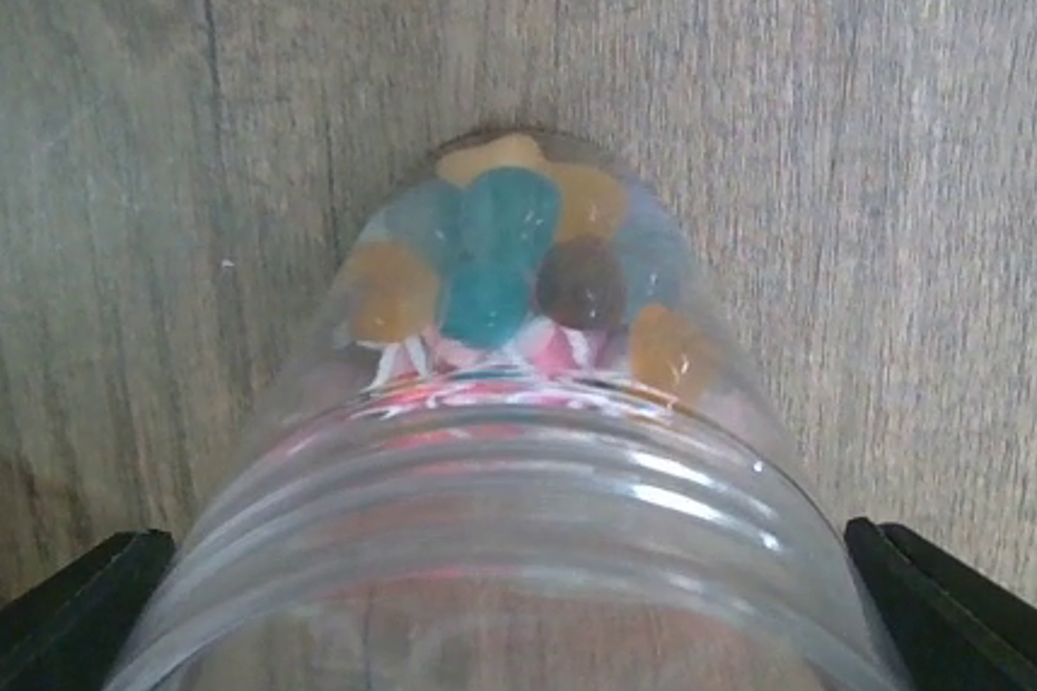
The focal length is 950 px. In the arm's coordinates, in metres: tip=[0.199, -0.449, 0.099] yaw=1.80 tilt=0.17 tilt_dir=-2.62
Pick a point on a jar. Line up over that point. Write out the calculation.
Jar: at (491, 460)
Spot straight below the gripper: (532, 292)
Error right in the picture ≈ -0.002 m
Error up in the picture ≈ 0.016 m, ignoring height (the point only appears below the landing spot because of the viewpoint)
Picture right, in the arm's axes = (cos(yaw), sin(yaw)) = (cos(1.80), sin(1.80)) = (-0.227, 0.974)
Picture up, in the arm's axes = (-sin(yaw), cos(yaw)) = (-0.974, -0.227)
Move = error right × picture right + error up × picture up = -0.002 × (-0.227, 0.974) + 0.016 × (-0.974, -0.227) = (-0.015, -0.006) m
Target = tip + move = (0.199, -0.449) + (-0.015, -0.006) = (0.184, -0.455) m
Length of the move = √((-0.015)² + (-0.006)²) = 0.016 m
Lined up already (within 0.02 m)? 0.016 < 0.02, so yes
